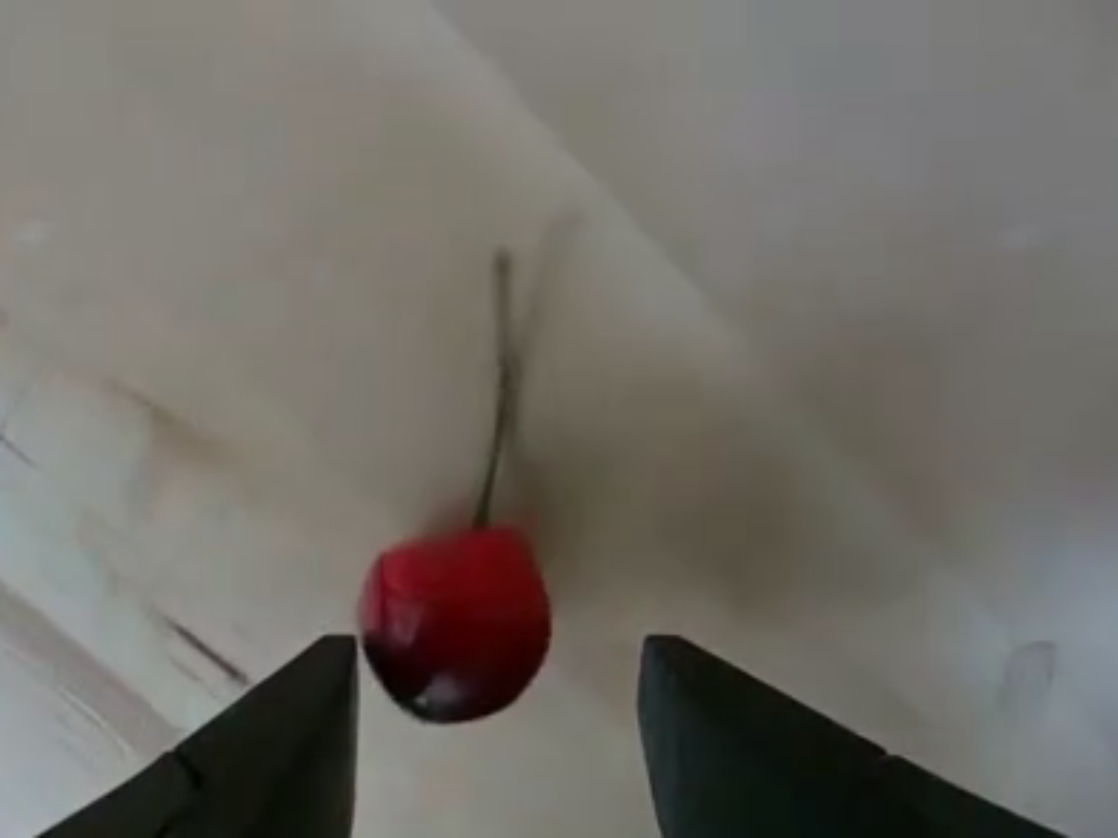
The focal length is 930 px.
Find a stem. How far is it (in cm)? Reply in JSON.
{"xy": [504, 261], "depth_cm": 10.7}
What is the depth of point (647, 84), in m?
0.10
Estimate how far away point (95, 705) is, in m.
0.13
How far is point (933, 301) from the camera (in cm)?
10.6
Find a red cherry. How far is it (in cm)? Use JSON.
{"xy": [456, 613], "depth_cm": 10.5}
